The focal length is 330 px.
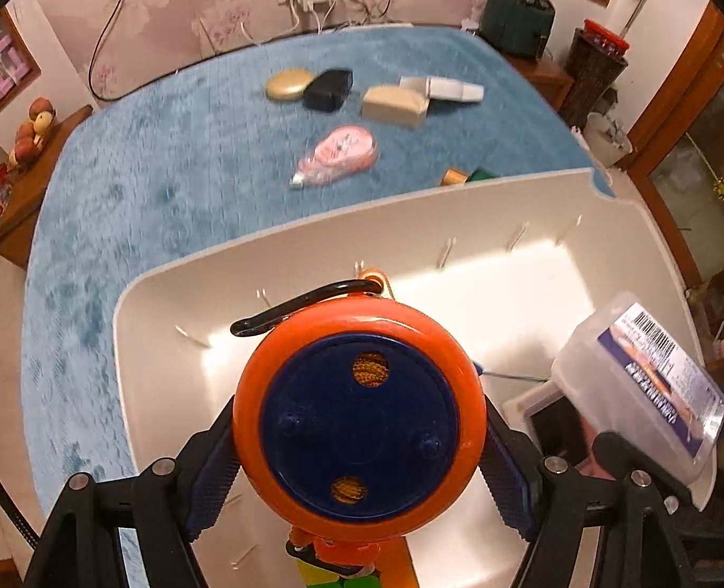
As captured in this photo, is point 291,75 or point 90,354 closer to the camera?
point 90,354

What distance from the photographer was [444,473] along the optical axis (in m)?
0.076

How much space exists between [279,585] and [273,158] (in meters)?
0.331

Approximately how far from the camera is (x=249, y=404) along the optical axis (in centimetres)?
8.1

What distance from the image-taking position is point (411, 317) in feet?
0.290

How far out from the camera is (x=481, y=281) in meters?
0.221

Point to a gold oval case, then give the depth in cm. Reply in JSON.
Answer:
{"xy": [289, 85], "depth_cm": 28.2}

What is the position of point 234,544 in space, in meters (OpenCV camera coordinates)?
(-0.076, 0.148, 0.141)

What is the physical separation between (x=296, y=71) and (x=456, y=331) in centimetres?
30.8

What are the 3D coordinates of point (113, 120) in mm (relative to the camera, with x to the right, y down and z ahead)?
(-339, -248, 304)

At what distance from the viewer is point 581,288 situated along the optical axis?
0.721 feet

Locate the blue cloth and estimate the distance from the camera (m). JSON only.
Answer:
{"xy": [170, 171], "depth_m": 0.261}

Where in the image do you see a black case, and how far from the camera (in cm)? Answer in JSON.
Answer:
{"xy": [329, 89], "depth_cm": 26.8}

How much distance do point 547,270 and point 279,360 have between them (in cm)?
22.1

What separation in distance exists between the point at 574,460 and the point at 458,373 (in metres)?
0.153

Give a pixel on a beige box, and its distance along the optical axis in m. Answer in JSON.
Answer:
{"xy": [395, 105], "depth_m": 0.258}

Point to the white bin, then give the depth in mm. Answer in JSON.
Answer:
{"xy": [303, 245], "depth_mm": 153}

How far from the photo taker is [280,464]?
7.7cm

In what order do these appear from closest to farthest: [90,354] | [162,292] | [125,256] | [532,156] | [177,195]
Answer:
[162,292] < [90,354] < [125,256] < [177,195] < [532,156]

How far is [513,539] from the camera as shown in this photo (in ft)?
0.516

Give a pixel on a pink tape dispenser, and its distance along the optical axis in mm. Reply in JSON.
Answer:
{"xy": [340, 155], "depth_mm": 242}

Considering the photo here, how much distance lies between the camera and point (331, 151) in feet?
0.797

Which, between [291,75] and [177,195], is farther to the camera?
[291,75]
